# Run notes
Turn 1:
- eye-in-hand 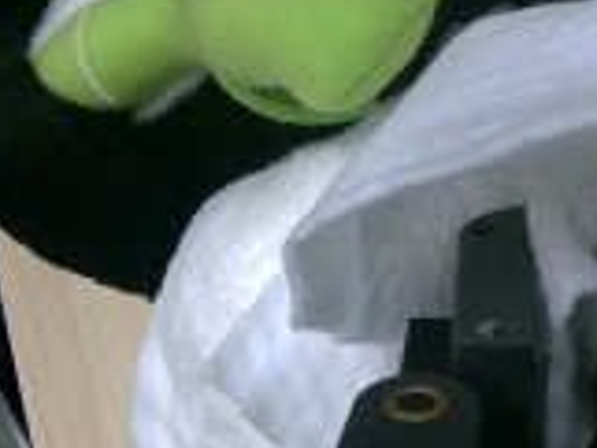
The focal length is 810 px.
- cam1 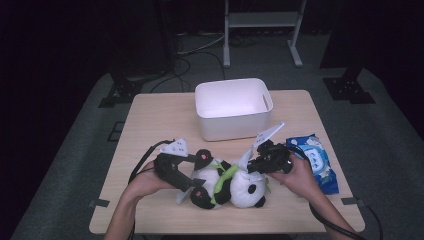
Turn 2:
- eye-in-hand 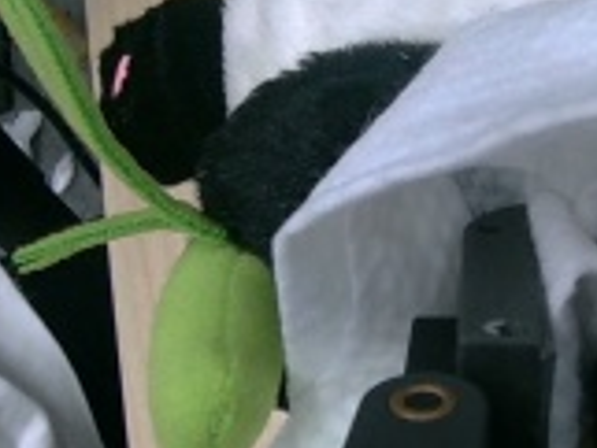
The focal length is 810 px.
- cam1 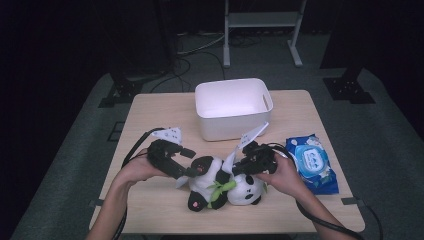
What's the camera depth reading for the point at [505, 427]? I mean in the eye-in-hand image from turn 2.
~0.073 m

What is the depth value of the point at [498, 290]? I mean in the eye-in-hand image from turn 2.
~0.081 m

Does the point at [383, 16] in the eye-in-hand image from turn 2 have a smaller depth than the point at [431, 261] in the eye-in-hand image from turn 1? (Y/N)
N

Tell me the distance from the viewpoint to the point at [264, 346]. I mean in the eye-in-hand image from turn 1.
~0.110 m

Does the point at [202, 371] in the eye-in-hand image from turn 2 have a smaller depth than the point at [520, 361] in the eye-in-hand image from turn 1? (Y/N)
N

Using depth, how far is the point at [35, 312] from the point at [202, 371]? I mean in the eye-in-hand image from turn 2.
~0.266 m

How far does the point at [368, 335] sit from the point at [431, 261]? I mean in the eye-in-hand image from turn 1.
~0.013 m

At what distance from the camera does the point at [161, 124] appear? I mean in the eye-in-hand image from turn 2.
~0.192 m

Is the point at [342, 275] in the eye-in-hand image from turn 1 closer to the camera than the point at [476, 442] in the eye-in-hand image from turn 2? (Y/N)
N

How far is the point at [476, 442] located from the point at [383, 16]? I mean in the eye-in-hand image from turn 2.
~0.089 m

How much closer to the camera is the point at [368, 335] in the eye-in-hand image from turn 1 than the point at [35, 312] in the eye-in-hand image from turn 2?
0.276 m

